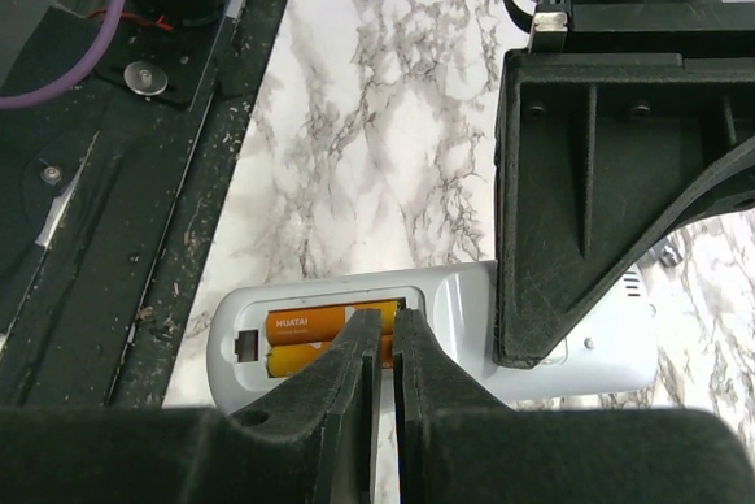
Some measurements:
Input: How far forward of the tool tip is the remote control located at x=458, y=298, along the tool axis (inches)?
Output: 0.3 inches
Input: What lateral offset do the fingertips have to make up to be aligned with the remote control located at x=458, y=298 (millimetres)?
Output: right by 21 millimetres
